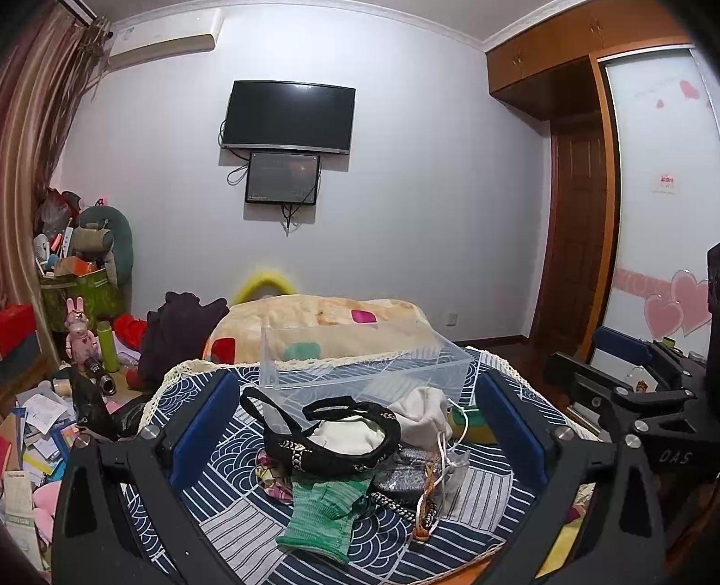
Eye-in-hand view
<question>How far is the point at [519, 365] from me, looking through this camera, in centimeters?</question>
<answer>189.4 cm.</answer>
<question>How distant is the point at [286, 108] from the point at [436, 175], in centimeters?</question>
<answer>104.4 cm.</answer>
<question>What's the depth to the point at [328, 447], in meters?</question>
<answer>0.211 m.</answer>
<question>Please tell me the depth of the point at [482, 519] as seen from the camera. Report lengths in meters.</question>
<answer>0.172 m.</answer>
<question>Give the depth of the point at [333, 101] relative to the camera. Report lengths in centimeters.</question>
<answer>138.1 cm.</answer>
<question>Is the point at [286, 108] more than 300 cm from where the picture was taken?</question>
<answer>Nope.</answer>
